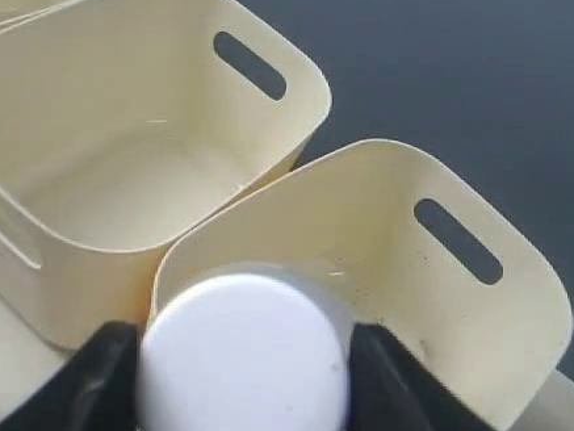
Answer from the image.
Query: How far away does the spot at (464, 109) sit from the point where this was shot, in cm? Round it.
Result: 77
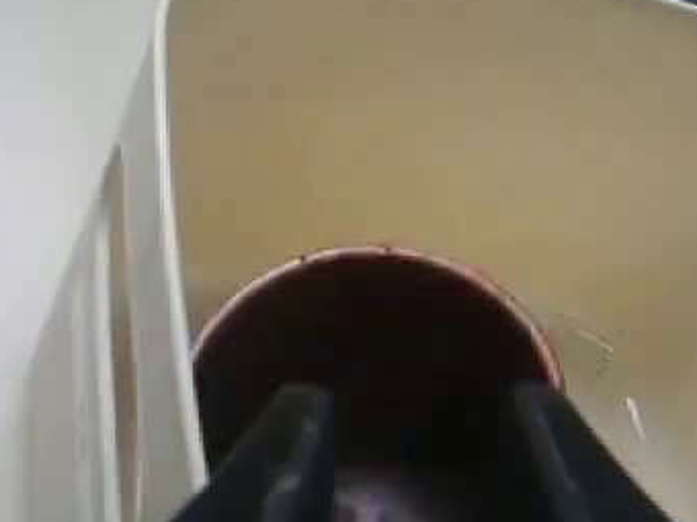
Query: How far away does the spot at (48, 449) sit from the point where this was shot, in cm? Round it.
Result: 25
